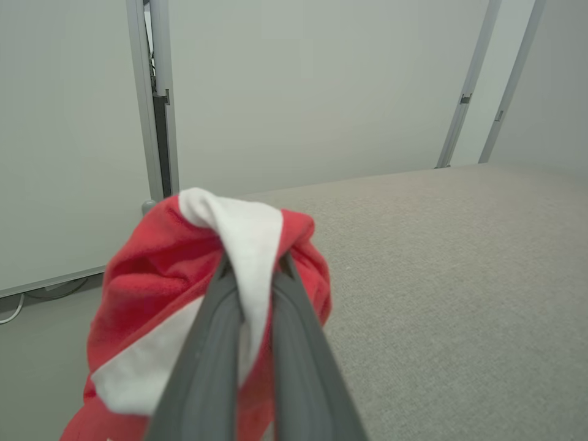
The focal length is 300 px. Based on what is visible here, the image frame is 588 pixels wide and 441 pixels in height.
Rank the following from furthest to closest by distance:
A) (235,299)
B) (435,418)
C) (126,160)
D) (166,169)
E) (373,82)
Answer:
(373,82) → (166,169) → (126,160) → (435,418) → (235,299)

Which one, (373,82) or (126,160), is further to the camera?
(373,82)

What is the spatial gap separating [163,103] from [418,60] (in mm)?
788

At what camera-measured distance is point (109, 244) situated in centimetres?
70.2

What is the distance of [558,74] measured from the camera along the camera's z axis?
36.96 inches

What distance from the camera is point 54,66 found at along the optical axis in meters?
0.493

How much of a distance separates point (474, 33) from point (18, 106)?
1.315 metres

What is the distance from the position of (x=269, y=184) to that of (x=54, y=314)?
65.6 centimetres

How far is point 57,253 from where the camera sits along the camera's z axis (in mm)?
641

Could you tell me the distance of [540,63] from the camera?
3.222ft

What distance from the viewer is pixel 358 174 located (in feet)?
3.521

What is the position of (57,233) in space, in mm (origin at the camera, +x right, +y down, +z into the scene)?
(-539, 29, 622)

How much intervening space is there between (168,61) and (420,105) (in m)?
0.843

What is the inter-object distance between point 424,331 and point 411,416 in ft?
0.265

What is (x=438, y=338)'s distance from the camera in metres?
0.273

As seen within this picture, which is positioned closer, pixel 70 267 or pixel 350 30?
pixel 70 267

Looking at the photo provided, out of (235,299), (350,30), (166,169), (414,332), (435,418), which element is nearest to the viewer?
(235,299)

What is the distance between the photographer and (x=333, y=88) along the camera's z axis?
2.781ft

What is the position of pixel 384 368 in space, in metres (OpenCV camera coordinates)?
(0.071, 0.117, 0.243)

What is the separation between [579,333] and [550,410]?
0.357 ft

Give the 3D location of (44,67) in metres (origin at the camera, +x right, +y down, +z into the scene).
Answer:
(-0.455, -0.282, 0.485)

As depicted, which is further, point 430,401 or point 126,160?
point 126,160

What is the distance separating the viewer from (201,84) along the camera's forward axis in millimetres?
655
